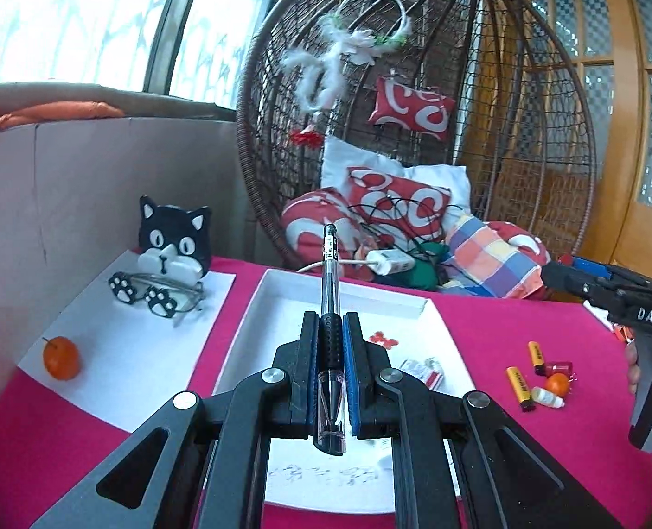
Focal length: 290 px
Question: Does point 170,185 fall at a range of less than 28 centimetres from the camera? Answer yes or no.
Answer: no

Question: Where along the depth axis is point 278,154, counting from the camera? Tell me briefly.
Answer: The depth is 71.7 centimetres.

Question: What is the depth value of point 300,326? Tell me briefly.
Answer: The camera is 37.1 centimetres from point 300,326.

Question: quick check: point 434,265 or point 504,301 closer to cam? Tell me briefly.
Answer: Point 504,301, by the look of it.

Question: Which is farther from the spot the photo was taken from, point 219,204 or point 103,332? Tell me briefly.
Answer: Point 219,204 is the more distant one.

